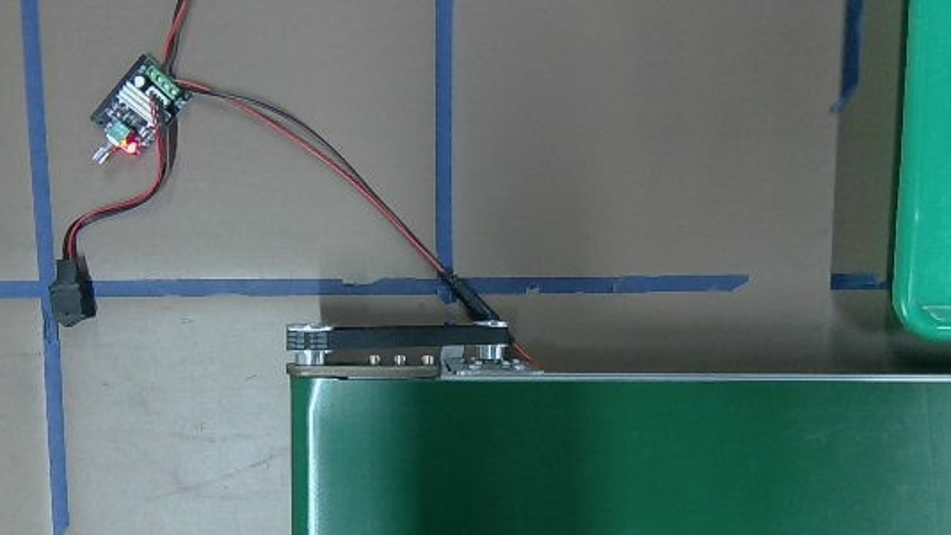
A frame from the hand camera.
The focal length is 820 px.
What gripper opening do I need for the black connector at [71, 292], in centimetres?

2.4

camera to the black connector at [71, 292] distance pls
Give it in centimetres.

48.0

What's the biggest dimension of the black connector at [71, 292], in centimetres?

3.9

